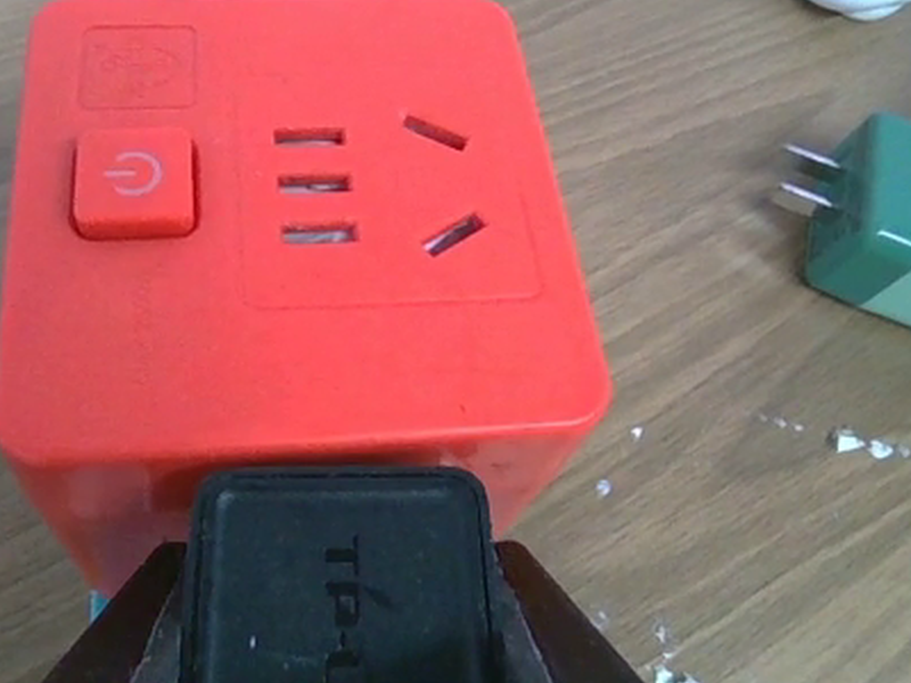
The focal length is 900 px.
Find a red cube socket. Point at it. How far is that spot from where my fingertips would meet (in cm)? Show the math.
Where the fingertips would meet: pixel (347, 600), depth ≈ 9.5 cm
Red cube socket: pixel (290, 249), depth ≈ 9.1 cm
Ahead = object depth - fingertip depth = 9.1 - 9.5 = -0.4 cm
Right of the fingertips ≈ -0.6 cm
Down from the fingertips ≈ -3.7 cm
Distance = √(ahead² + right² + down²) = √((-0.4)² + (-0.6)² + (-3.7)²) = 3.8 cm
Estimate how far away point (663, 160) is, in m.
0.224
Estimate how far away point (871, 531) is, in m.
0.182
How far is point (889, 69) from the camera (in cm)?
25.2
